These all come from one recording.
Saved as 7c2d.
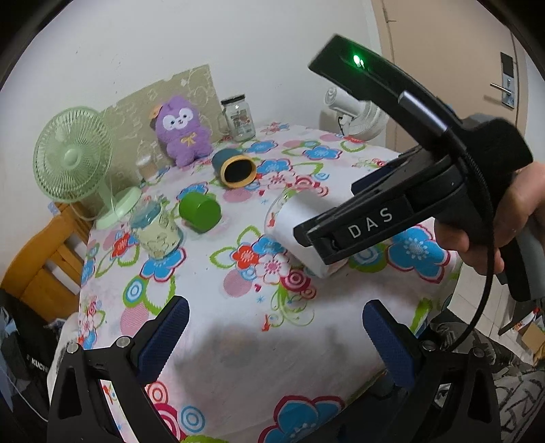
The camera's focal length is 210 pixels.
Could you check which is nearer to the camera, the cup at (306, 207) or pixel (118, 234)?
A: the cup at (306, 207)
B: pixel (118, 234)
A
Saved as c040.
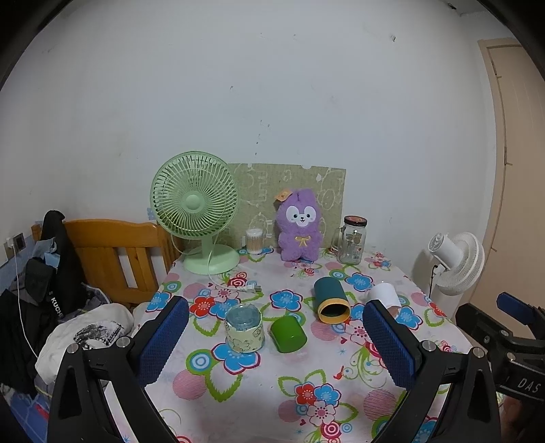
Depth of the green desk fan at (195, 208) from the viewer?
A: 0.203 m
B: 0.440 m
B
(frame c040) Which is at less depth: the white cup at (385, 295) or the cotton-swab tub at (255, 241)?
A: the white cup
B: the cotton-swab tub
A
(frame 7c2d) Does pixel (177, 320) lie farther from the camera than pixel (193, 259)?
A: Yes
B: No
B
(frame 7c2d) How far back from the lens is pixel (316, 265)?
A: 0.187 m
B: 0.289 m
A
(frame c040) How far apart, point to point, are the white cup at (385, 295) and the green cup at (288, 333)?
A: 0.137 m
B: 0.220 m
B
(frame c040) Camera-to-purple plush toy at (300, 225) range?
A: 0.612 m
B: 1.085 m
A
